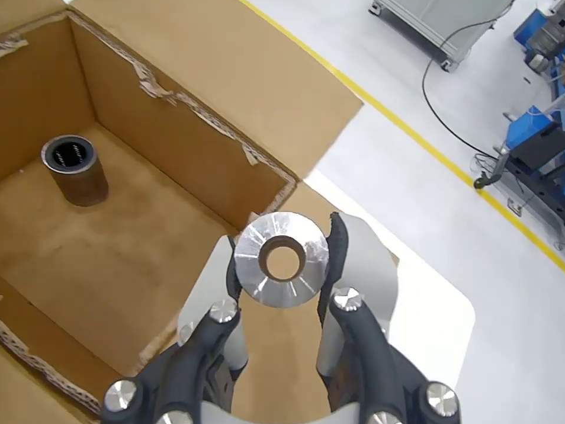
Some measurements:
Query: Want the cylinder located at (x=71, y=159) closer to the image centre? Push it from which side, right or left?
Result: Left
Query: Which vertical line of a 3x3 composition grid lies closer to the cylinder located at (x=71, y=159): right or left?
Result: Left
